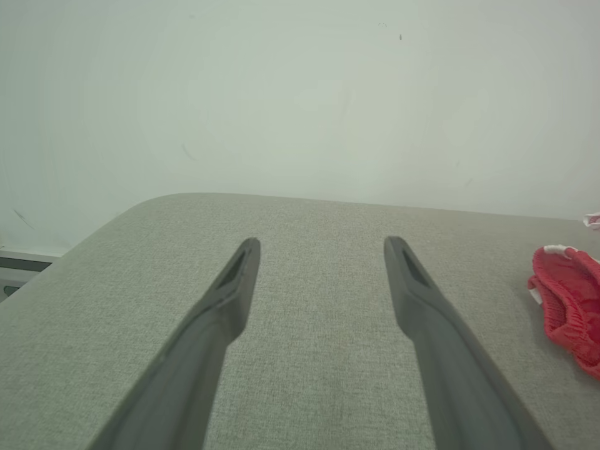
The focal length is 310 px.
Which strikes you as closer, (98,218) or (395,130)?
(395,130)

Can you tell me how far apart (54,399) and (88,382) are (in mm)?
21

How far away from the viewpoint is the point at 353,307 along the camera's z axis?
0.851 feet

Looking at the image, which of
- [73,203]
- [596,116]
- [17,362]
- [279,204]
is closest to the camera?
[17,362]

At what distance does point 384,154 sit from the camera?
23.57 inches

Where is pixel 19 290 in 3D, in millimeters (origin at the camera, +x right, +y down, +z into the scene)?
(-285, 67, 310)

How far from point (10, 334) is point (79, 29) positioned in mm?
580

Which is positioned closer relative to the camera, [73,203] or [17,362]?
[17,362]

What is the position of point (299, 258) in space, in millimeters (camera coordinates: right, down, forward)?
(0, 35, 321)

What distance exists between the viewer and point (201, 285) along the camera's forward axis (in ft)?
0.940

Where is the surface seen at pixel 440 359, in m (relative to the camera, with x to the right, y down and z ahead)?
(0.031, 0.030, 0.064)

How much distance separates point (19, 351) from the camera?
0.769 feet

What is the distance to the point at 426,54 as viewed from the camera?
519mm

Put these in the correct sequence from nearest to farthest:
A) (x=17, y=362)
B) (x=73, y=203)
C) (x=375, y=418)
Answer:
(x=375, y=418) < (x=17, y=362) < (x=73, y=203)

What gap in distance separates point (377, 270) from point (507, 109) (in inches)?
18.22

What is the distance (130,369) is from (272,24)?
555mm

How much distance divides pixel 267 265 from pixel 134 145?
0.502 m

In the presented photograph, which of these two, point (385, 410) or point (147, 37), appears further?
point (147, 37)

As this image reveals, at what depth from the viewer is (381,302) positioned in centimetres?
26.2

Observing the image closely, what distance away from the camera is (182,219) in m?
0.416

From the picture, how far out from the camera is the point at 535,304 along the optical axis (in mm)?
260

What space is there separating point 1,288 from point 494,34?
119.0 cm

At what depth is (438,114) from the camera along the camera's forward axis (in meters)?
0.555
